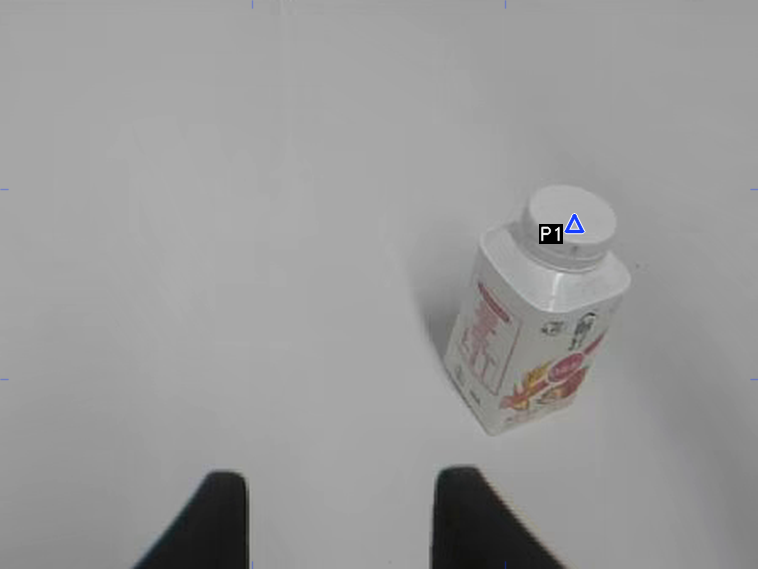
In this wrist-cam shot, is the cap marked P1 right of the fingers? yes
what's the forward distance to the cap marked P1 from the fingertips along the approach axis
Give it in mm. 238
